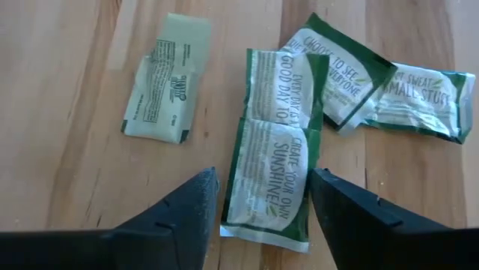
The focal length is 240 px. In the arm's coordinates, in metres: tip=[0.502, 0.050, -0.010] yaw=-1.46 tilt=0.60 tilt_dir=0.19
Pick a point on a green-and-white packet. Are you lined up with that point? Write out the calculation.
Green-and-white packet: pixel (275, 180)
Spot straight below the gripper: (266, 177)
Gap right in the picture: about 0.004 m
Gap up in the picture: about -0.001 m
Picture right, in the arm's axes = (cos(yaw), sin(yaw)) = (cos(-1.46), sin(-1.46)) = (0.111, -0.994)
Picture up, in the arm's axes = (-sin(yaw), cos(yaw)) = (0.994, 0.111)
Move = gap right * picture right + gap up * picture up = 0.004 * (0.111, -0.994) + (-0.001) * (0.994, 0.111) = (-0.001, -0.004) m
Goal = tip + move = (0.502, 0.050) + (-0.001, -0.004) = (0.501, 0.046) m
Length of the move = sqrt((-0.001)^2 + (-0.004)^2) = 0.004 m
Lined up (within 0.02 m)? 0.004 < 0.02, so yes
